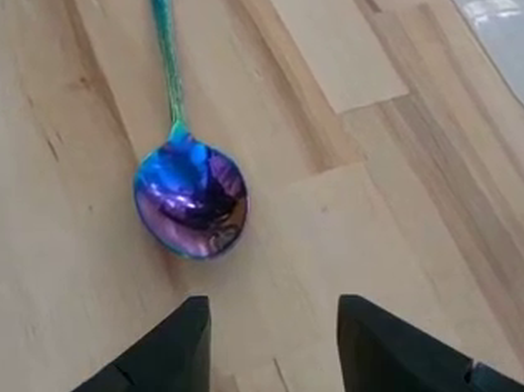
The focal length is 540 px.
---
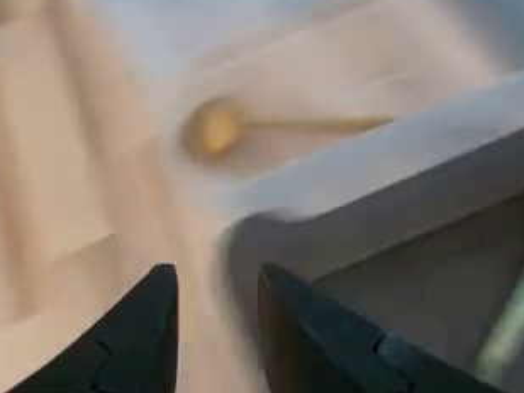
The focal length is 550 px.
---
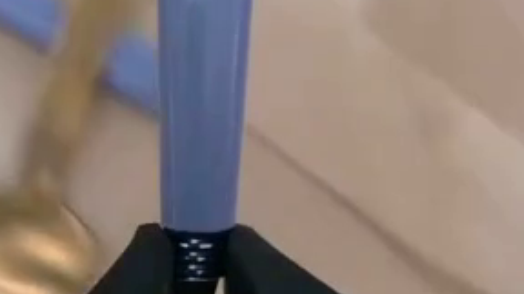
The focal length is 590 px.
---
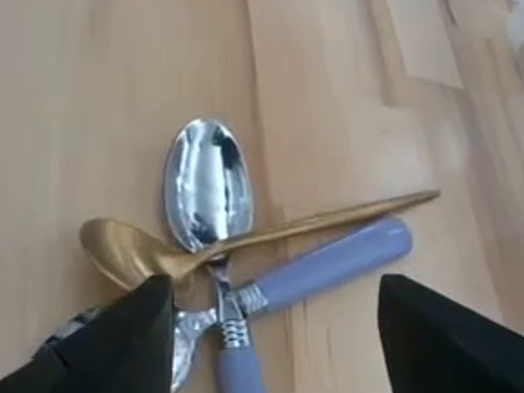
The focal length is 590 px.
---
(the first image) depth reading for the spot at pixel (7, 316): 18.4 centimeters.
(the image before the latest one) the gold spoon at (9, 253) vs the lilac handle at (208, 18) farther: The gold spoon.
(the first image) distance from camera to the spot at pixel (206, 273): 20.5 centimeters.
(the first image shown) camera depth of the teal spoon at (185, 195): 19.1 centimeters.
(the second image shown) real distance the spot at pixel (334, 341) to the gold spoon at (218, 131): 25.4 centimeters.
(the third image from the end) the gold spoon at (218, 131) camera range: 32.1 centimeters.
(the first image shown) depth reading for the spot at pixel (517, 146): 26.3 centimeters.
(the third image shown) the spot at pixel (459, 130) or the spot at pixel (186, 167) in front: The spot at pixel (186, 167).
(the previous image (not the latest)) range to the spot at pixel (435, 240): 18.0 centimeters.
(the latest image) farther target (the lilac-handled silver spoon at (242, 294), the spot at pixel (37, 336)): The lilac-handled silver spoon at (242, 294).
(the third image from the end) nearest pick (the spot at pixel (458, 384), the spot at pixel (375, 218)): The spot at pixel (458, 384).
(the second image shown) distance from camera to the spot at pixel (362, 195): 23.6 centimeters.
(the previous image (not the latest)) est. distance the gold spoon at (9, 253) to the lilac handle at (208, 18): 8.9 centimeters.
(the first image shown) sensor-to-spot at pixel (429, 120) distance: 26.1 centimeters.
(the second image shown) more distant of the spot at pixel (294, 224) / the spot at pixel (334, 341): The spot at pixel (294, 224).
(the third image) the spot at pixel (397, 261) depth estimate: 17.7 centimeters.
